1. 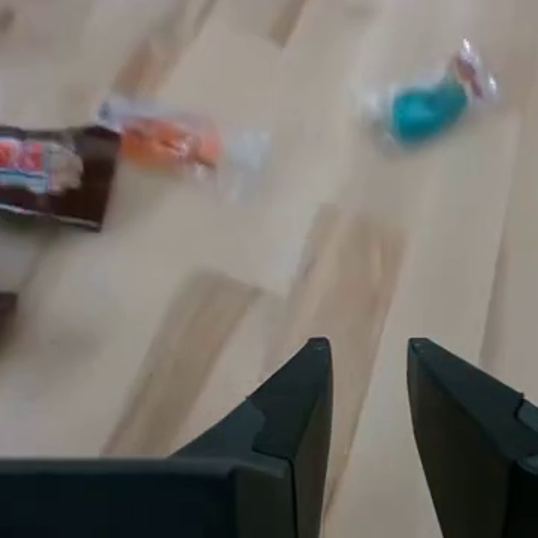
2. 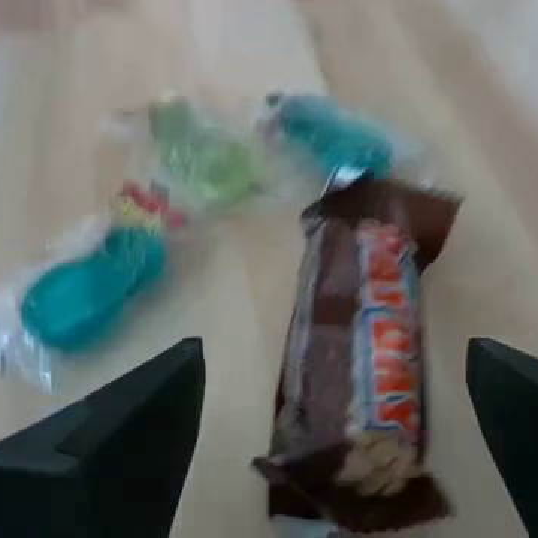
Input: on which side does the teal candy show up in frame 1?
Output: Right.
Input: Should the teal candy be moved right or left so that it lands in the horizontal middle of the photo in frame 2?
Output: Right.
